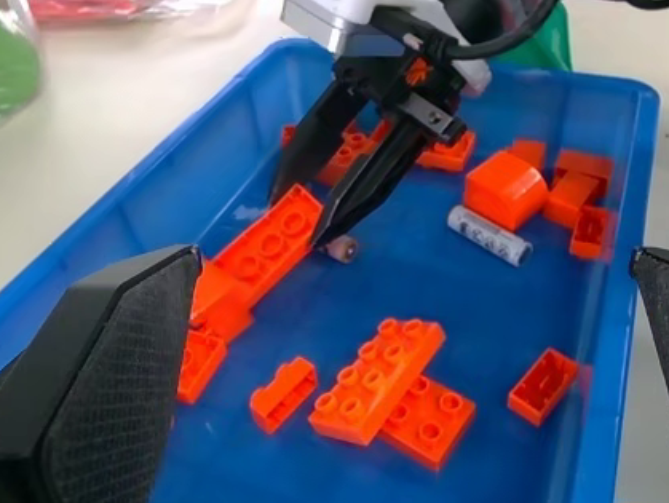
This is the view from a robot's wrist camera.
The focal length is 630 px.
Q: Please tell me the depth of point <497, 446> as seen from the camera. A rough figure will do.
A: ~24 cm.
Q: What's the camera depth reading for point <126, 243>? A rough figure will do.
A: ~30 cm.
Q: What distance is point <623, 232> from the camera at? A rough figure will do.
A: ~23 cm.
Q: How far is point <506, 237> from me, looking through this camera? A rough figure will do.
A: ~30 cm.
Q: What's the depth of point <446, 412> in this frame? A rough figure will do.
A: ~24 cm.
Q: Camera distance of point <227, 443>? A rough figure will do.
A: ~26 cm.
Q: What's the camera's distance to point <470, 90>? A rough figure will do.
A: ~28 cm.
